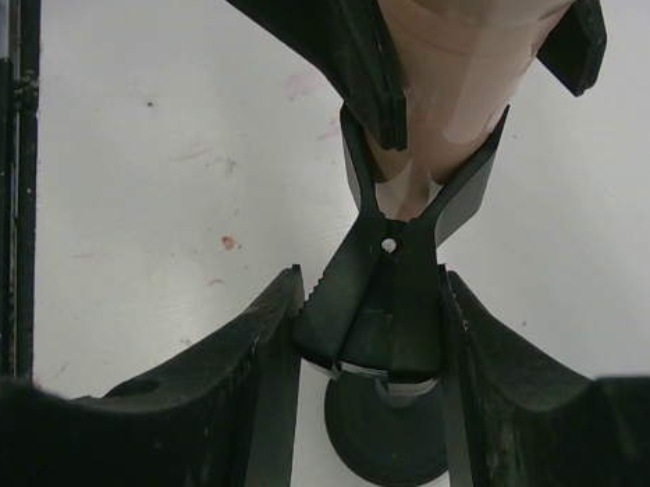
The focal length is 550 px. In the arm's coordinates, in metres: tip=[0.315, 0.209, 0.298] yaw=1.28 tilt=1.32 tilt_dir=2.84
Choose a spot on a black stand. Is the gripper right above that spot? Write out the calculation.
Black stand: pixel (387, 437)
Going straight down, the gripper lands at: (374, 283)
Gap right in the picture ≈ 0.007 m
Gap up in the picture ≈ -0.024 m
Picture right, in the arm's axes = (cos(yaw), sin(yaw)) = (cos(1.28), sin(1.28)) = (0.287, 0.958)
Picture up, in the arm's axes = (-sin(yaw), cos(yaw)) = (-0.958, 0.287)
Move = gap right × picture right + gap up × picture up = 0.007 × (0.287, 0.958) + (-0.024) × (-0.958, 0.287) = (0.025, 0.000) m
Target = tip + move = (0.315, 0.209) + (0.025, 0.000) = (0.340, 0.209) m
Length of the move = √(0.025² + 0.000²) = 0.025 m
Lined up (within 0.02 m)? 0.025 ≥ 0.02, so no
